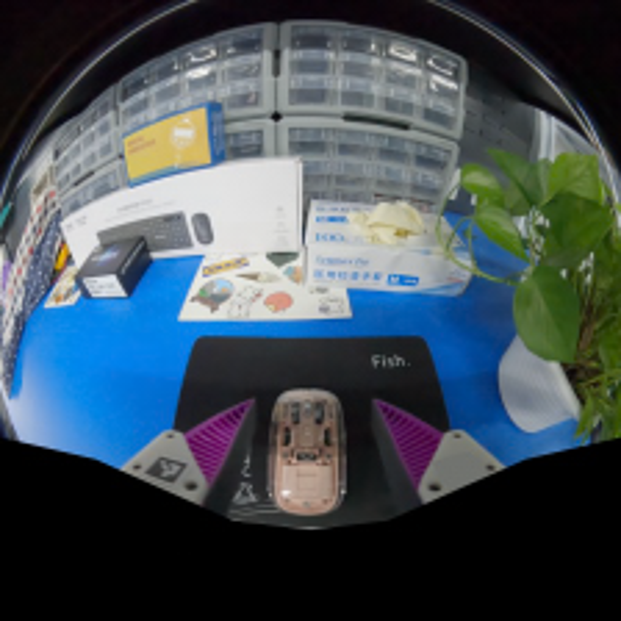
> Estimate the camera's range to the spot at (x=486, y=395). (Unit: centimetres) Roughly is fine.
The spot at (x=486, y=395) has a depth from the camera of 20 cm.
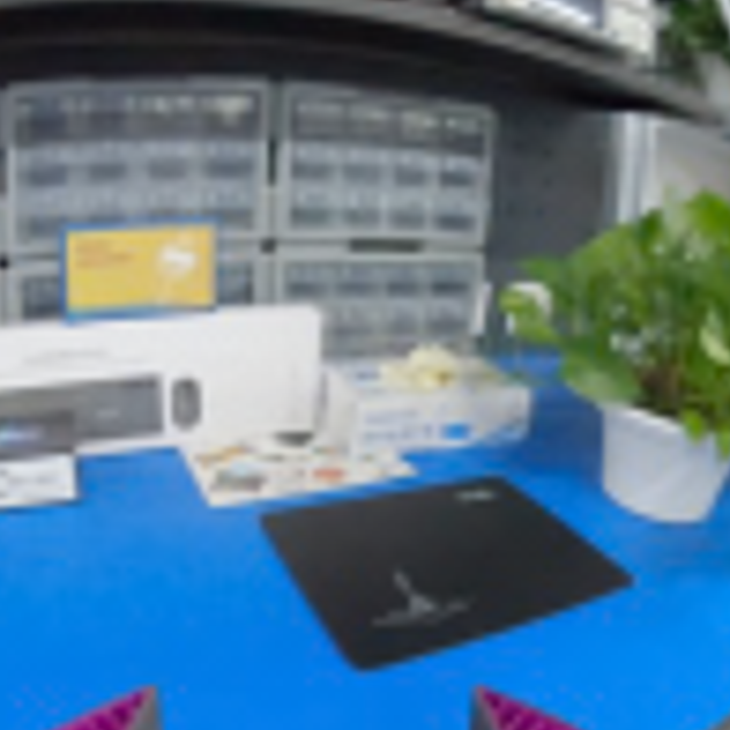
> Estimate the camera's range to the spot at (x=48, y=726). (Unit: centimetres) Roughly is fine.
The spot at (x=48, y=726) has a depth from the camera of 30 cm.
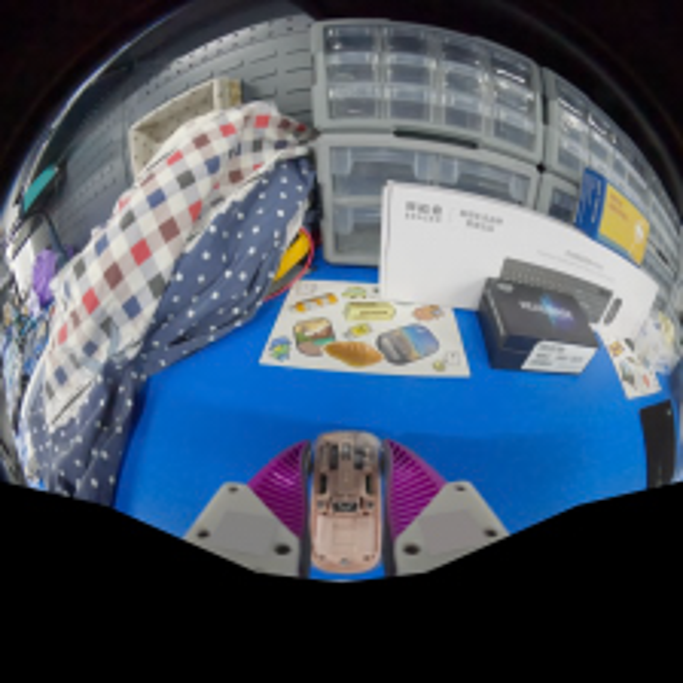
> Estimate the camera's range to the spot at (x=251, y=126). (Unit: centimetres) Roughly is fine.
The spot at (x=251, y=126) has a depth from the camera of 24 cm.
